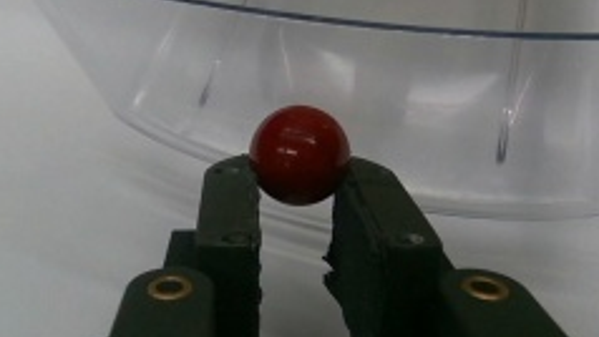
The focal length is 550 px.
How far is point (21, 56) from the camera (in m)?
0.193
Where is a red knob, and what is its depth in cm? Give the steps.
Location: (300, 154)
Edges: (250, 155), (348, 155)
Size in the image = 348 - 250 = 98 px
Physical size ≈ 1.8 cm
Depth = focal length * physical size / size in the image = 550 * 1.8 / 98 = 10.1 cm
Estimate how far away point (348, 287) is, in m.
0.089
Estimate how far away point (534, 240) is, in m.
0.130
